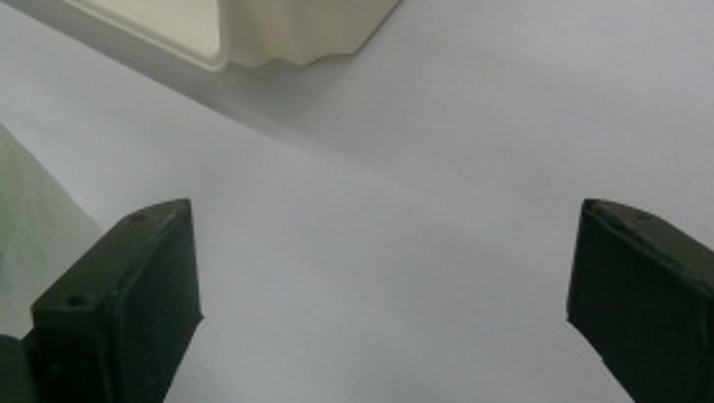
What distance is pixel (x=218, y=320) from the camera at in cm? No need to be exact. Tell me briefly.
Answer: I'd estimate 19 cm.
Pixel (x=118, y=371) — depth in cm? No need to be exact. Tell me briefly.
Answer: The depth is 7 cm.
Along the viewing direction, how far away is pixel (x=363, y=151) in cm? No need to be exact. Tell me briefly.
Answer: Looks like 21 cm.
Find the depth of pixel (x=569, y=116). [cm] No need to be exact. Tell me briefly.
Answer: Depth: 21 cm.
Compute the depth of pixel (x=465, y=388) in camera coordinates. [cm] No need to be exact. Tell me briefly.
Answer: About 17 cm.
